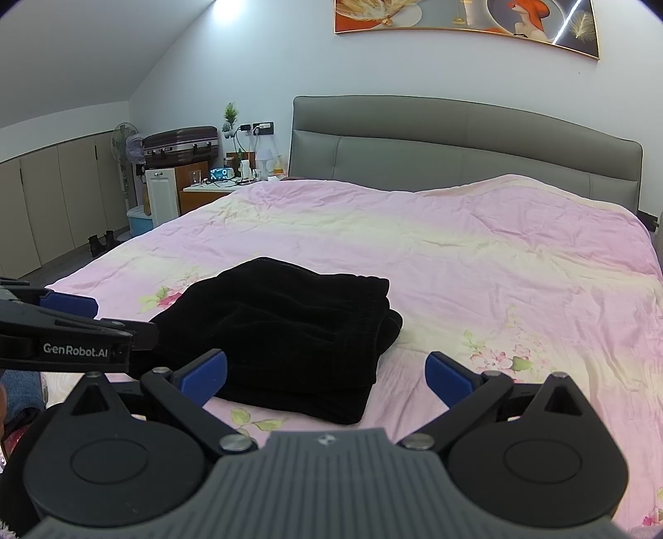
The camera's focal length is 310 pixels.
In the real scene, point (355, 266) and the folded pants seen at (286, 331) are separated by 0.36 meters, point to point.
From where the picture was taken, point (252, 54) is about 1.67 meters away.
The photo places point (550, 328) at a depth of 0.46 meters.
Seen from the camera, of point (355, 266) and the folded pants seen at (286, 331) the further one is point (355, 266).
